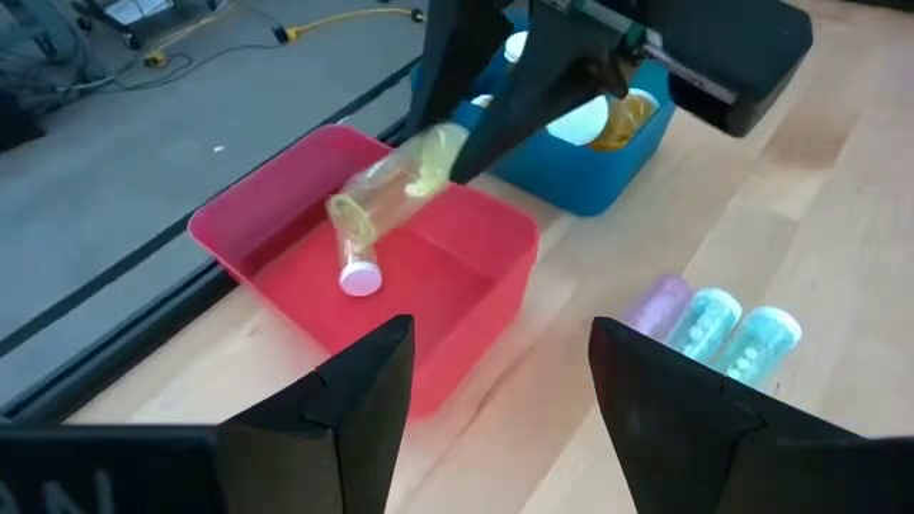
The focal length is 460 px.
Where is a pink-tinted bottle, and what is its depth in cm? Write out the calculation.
Position in the image: (651, 316)
Opposite edges: (644, 295), (680, 316)
Size in the image = √((680 − 644)² + (316 − 295)²) = 42 px
Actual size ≈ 2.3 cm
Distance from the camera = focal length × actual size / size in the image = 460 × 2.3 / 42 = 25.2 cm
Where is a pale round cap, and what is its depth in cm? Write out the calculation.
Position in the image: (360, 276)
Opposite edges: (339, 279), (382, 279)
Size in the image = 382 − 339 = 43 px
Actual size ≈ 2.8 cm
Distance from the camera = focal length × actual size / size in the image = 460 × 2.8 / 43 = 30.0 cm
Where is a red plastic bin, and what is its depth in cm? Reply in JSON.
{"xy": [459, 256], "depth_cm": 33.3}
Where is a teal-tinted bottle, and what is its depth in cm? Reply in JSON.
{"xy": [769, 333], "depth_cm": 25.4}
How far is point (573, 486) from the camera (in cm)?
23.4
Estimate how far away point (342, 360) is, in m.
0.080
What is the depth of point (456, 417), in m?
0.261
